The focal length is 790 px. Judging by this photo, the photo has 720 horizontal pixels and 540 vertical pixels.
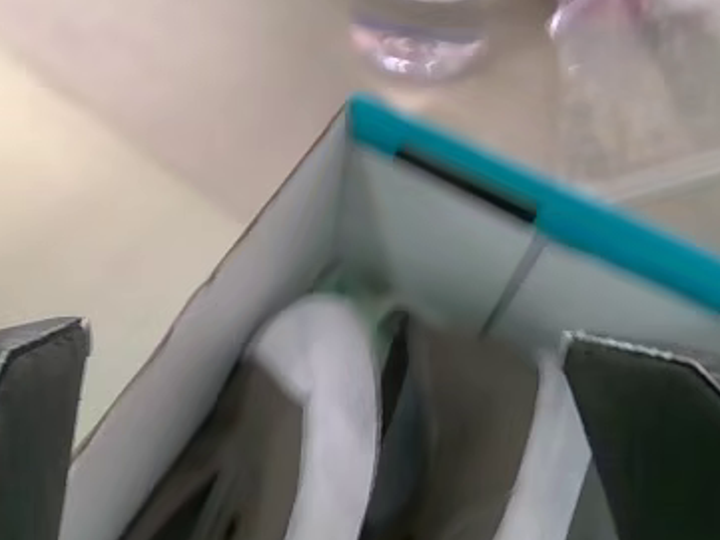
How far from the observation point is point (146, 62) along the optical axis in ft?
1.129

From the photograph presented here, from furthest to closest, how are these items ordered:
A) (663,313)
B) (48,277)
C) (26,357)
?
(48,277)
(663,313)
(26,357)

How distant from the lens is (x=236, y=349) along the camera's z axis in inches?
9.06

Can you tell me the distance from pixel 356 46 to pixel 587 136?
0.105 meters

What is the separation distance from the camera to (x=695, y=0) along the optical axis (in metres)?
0.339

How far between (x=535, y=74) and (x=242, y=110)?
0.125 metres

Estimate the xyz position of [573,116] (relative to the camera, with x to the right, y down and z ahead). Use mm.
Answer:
(86, -62, 336)

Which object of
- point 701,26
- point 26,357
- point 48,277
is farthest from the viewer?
point 701,26

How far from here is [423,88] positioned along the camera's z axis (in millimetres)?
343

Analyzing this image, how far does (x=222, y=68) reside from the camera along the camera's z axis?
346mm

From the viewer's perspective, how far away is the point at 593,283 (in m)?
0.223

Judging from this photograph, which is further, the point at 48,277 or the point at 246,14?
the point at 246,14

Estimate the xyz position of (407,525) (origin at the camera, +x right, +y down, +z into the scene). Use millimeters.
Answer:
(12, 64, 196)

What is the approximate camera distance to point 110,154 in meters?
0.316

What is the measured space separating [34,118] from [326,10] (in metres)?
0.139

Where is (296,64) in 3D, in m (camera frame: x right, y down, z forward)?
(-0.028, -0.090, 0.349)

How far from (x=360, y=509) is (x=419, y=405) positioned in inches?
1.52

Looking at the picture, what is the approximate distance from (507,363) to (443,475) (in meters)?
0.037

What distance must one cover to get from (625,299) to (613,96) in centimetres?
14.5

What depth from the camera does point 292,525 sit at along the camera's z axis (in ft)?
0.587

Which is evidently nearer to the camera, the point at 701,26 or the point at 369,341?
the point at 369,341

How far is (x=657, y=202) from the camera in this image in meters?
0.318

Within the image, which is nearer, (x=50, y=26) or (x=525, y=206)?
(x=525, y=206)
